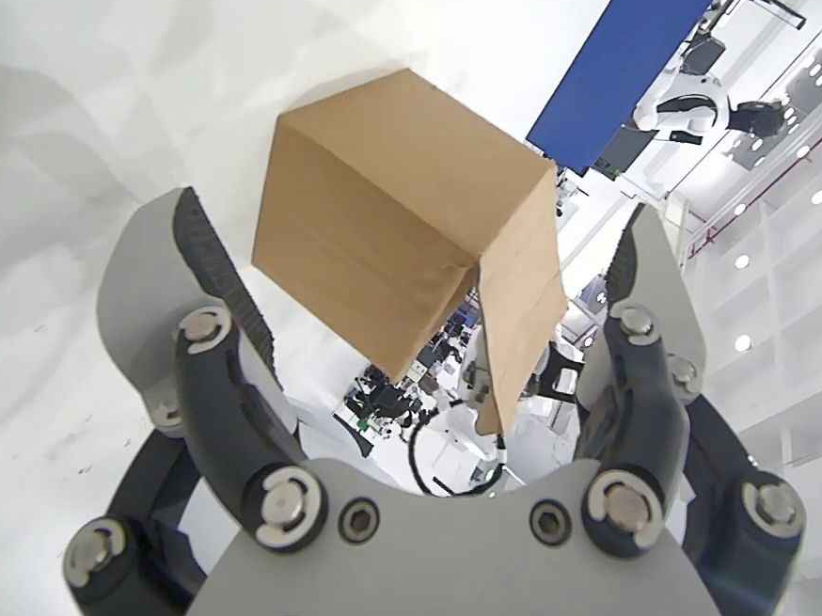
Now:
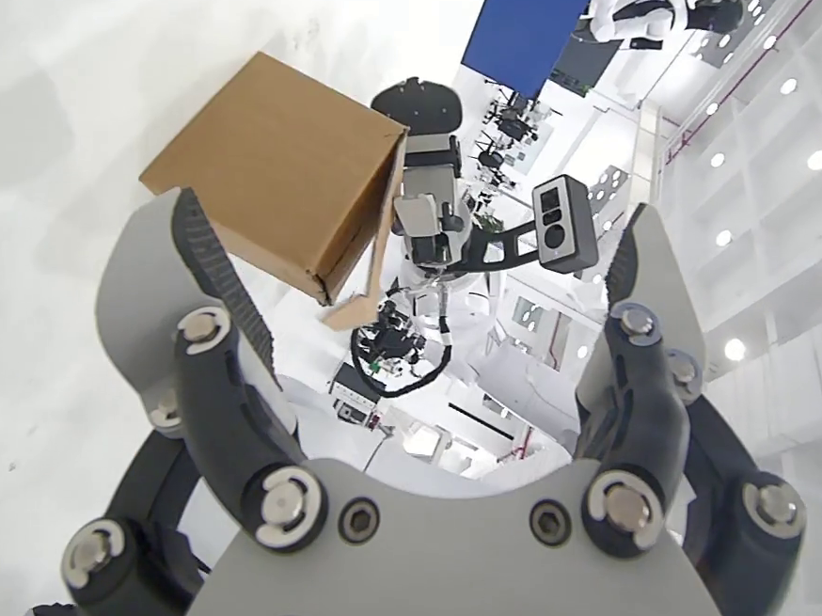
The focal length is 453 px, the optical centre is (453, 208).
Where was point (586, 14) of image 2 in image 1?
[638, 103]
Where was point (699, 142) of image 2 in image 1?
[724, 241]
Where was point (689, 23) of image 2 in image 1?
[731, 124]
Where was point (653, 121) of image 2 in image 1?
[679, 214]
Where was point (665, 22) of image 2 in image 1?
[707, 119]
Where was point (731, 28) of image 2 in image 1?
[770, 133]
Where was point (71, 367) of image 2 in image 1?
hidden
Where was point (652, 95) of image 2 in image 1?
[680, 188]
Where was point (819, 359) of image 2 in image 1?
out of view
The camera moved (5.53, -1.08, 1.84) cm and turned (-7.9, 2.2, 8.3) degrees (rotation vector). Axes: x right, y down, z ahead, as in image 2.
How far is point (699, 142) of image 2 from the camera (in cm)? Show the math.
Same point in image 1: (724, 241)
Lens distortion: small
Without the rotation = (724, 241) rotated by (7.9, -2.2, -8.3) degrees = (700, 141)
Parallax in x = 700 - 699 = 1 px, too small to triangulate
Depth ≈ 785.3 cm
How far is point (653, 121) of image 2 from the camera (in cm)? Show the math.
Same point in image 1: (679, 214)
Lens distortion: small
Without the rotation = (679, 214) rotated by (7.9, -2.2, -8.3) degrees = (654, 120)
Parallax in x = 654 - 653 = 1 px, too small to triangulate
Depth ≈ 783.3 cm
